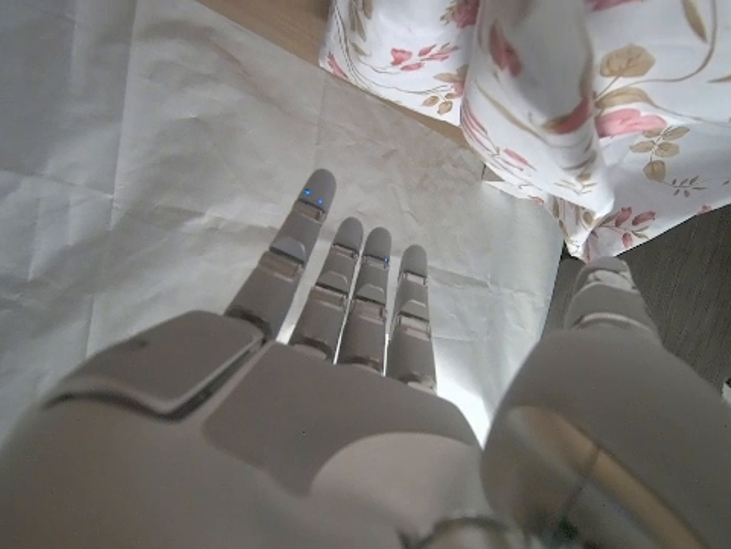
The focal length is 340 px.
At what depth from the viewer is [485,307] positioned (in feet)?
2.510

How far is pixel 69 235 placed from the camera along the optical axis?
42.2 cm

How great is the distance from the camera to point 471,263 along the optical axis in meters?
0.728

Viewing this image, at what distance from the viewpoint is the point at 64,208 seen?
0.418m

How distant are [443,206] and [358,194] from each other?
0.200 meters

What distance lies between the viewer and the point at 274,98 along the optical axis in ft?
1.658

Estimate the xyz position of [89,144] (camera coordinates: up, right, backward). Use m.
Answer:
(0.139, -0.319, -0.420)

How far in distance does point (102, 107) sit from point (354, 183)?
0.325m

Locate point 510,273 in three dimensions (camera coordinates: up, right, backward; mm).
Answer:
(1, 366, -825)

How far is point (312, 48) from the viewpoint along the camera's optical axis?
1.596 feet

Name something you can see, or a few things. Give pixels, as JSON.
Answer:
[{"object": "cloth", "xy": [623, 92]}]

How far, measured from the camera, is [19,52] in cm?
38.8

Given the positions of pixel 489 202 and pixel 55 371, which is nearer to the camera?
pixel 55 371

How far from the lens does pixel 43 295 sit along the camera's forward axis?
0.415m

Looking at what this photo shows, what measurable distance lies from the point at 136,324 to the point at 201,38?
1.132 feet

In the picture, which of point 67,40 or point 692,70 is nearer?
point 692,70

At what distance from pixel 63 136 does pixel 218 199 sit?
0.540ft
